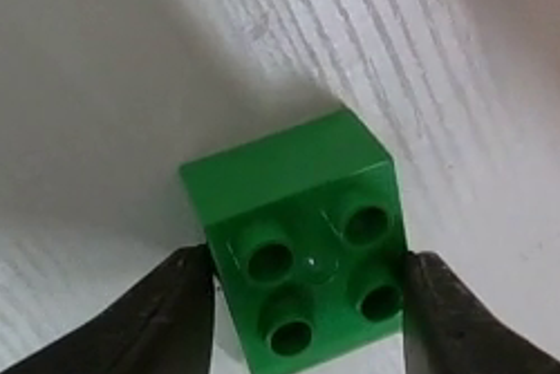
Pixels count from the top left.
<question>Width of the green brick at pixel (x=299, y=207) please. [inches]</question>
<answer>1.2 inches</answer>
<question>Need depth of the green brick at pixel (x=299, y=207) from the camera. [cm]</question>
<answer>13.7 centimeters</answer>
